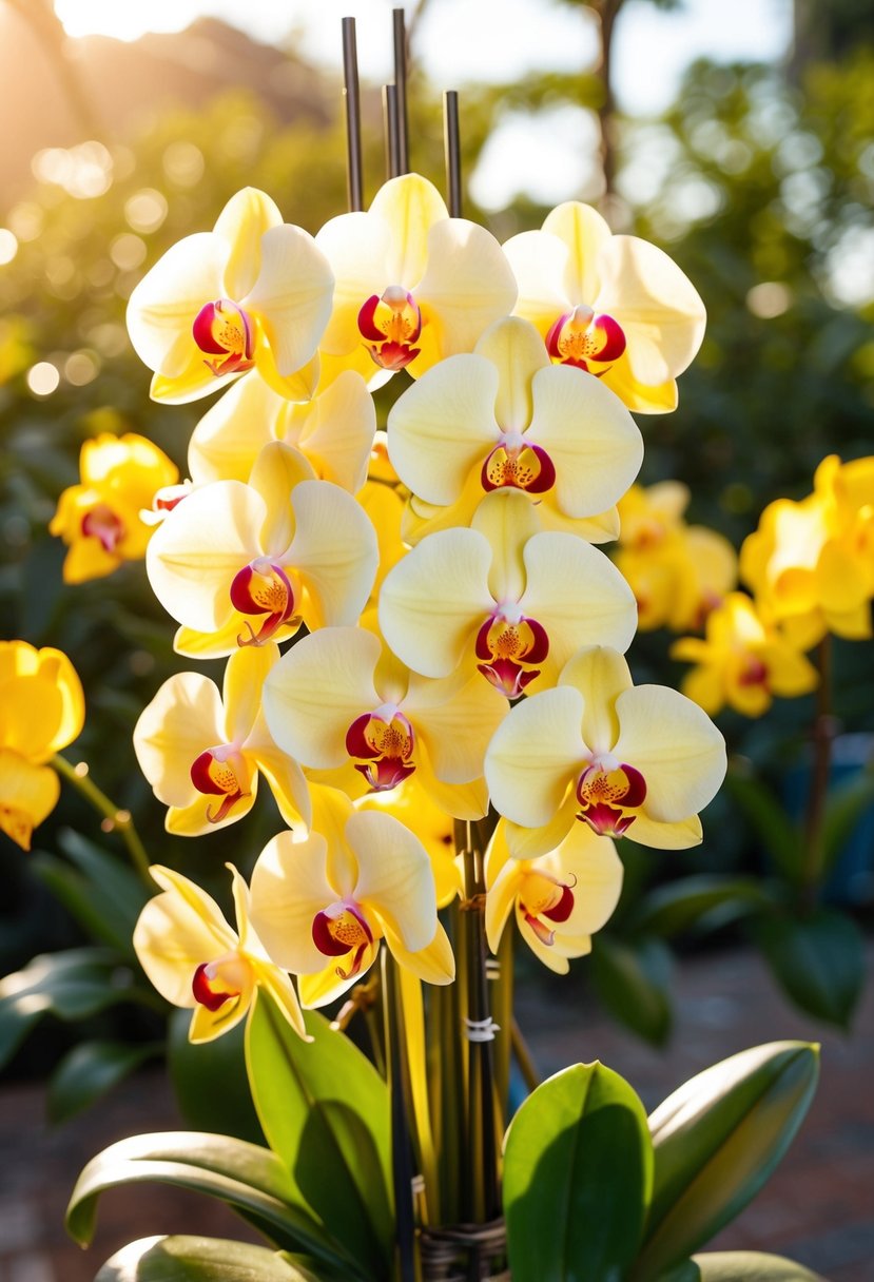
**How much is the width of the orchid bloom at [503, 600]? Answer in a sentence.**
The width of the orchid bloom at [503, 600] is 9.3cm.

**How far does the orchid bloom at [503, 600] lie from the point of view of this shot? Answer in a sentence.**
The depth of the orchid bloom at [503, 600] is 72.1cm.

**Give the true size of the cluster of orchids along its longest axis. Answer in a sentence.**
The longest measurement of the cluster of orchids is around 32.6cm.

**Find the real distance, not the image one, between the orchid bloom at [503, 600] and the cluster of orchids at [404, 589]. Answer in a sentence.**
The distance separating the orchid bloom at [503, 600] and the cluster of orchids at [404, 589] is roughly 3.9cm.

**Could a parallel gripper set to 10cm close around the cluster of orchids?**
no

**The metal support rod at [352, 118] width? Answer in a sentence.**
The real-world width of the metal support rod at [352, 118] is close to 0.5cm.

